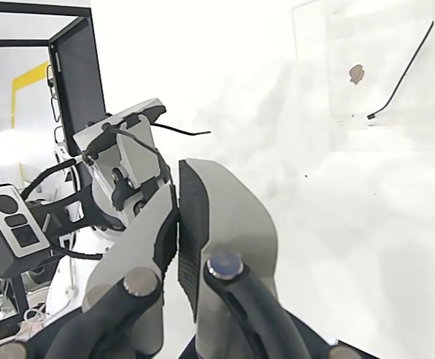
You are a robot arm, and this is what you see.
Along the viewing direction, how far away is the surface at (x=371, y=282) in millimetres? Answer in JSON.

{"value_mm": 314}

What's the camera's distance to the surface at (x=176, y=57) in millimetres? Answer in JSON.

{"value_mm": 425}

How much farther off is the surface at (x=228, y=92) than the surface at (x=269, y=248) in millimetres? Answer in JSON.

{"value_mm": 282}

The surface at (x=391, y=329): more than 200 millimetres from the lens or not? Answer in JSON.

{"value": true}

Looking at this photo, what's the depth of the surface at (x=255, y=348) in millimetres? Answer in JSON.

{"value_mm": 74}

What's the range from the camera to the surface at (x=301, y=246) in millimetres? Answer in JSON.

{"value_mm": 360}

